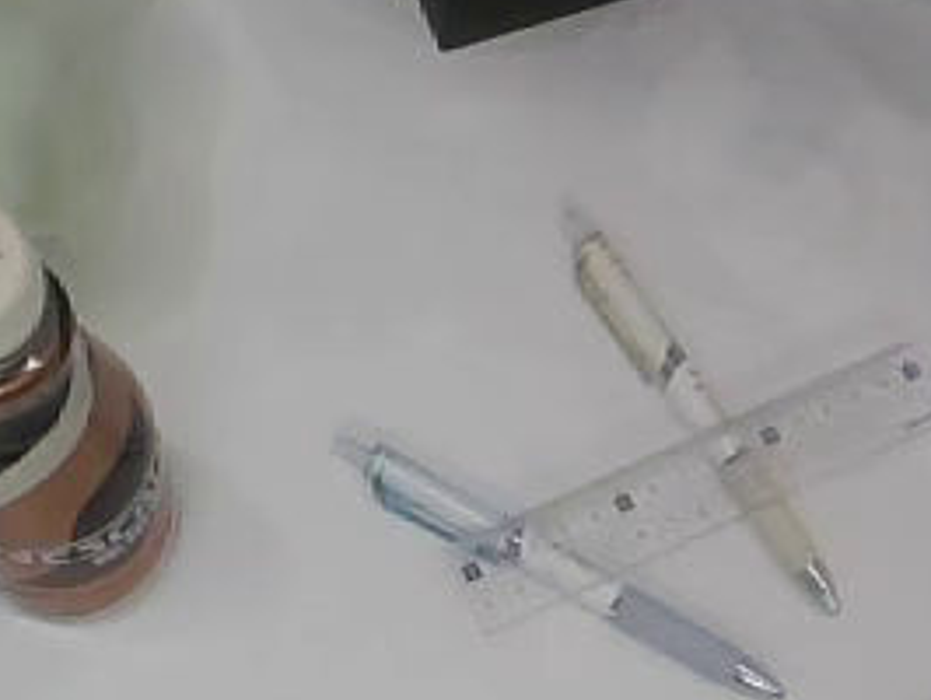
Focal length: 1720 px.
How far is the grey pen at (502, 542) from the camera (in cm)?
50.6
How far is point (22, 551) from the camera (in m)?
0.425
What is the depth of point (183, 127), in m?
0.538
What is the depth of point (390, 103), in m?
0.547
